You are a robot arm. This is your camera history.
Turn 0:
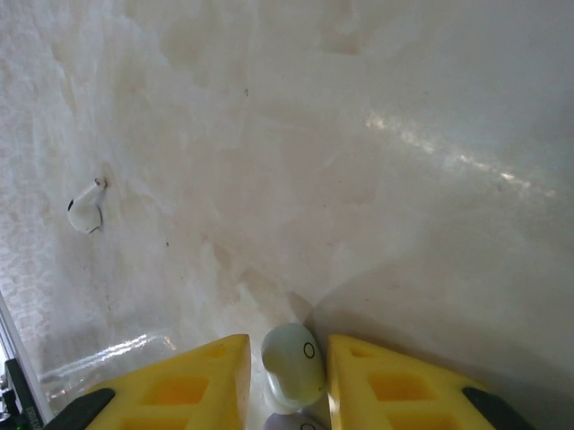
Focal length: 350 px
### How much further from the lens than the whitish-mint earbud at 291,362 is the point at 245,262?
0.025 m.

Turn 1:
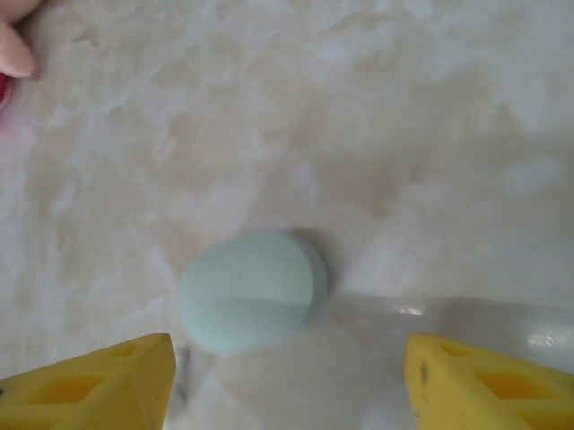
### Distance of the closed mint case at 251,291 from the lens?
0.126 m.

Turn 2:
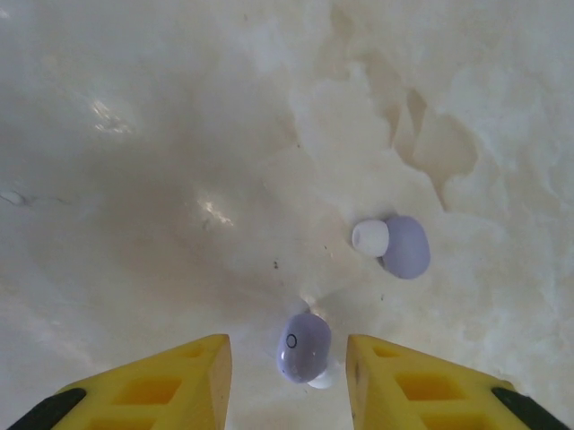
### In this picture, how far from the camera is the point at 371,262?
0.123 m.

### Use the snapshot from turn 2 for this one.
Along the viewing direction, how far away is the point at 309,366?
0.109 m.

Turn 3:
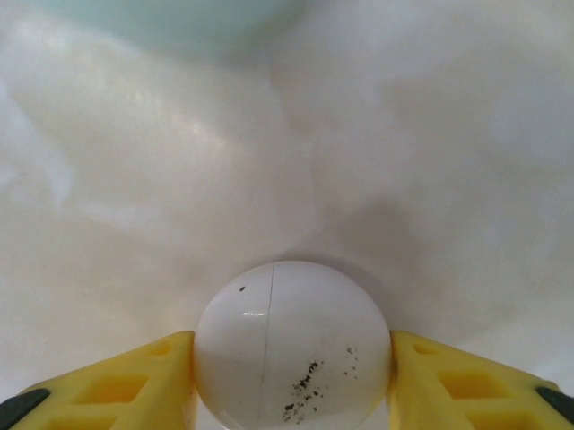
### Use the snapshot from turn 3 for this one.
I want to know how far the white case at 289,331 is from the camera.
0.076 m.

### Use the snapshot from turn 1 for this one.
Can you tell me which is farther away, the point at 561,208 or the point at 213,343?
The point at 213,343.

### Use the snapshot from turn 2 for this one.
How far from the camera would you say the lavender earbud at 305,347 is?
0.108 m.

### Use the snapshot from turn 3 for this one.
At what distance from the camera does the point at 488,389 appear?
0.068 m.

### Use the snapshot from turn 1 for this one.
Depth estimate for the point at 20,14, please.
0.236 m.

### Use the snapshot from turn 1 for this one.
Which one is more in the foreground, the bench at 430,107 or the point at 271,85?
The bench at 430,107.

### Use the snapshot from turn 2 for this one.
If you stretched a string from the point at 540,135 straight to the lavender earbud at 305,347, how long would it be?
0.125 m.

